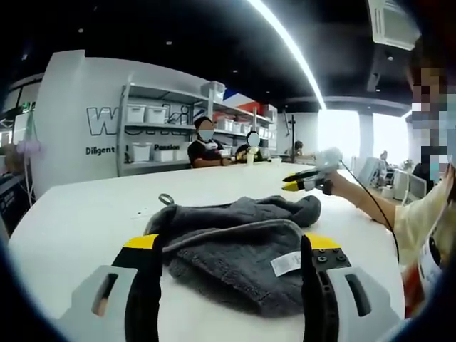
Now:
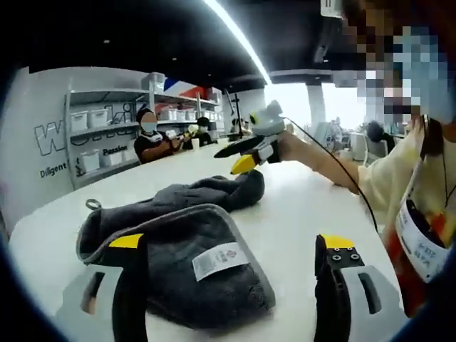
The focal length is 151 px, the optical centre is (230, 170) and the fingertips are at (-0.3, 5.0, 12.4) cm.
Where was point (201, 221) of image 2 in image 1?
[278, 232]
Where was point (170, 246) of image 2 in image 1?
[251, 248]
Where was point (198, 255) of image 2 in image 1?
[276, 258]
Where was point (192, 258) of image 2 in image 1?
[270, 259]
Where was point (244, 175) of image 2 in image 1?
[305, 200]
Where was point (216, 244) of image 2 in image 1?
[290, 251]
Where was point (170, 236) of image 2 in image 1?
[250, 240]
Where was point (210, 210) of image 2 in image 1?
[286, 225]
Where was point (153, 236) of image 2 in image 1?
[236, 238]
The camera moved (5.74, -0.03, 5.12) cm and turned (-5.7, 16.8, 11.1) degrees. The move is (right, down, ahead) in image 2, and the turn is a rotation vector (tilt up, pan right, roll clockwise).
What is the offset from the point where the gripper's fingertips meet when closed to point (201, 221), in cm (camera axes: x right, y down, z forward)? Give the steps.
Same point in image 1: (278, 232)
Lens distortion: too large to triangulate
Depth by eye ≈ 17.1 cm
Right of the camera ≈ -3.5 cm
Down from the camera ≈ 6.0 cm
From the fingertips = (right, down, depth) − fingertips = (-3.5, 6.0, 17.1) − (-0.3, 5.0, 12.4) = (-3.2, 1.0, 4.7) cm
Between the fingers? no
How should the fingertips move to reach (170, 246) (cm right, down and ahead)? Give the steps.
Same point in image 1: (251, 248)
Lens distortion: too large to triangulate
Depth by eye ≈ 14.1 cm
Right of the camera ≈ -6.5 cm
Down from the camera ≈ 8.3 cm
From the fingertips = (right, down, depth) − fingertips = (-6.5, 8.3, 14.1) − (-0.3, 5.0, 12.4) = (-6.2, 3.3, 1.7) cm
Between the fingers? no
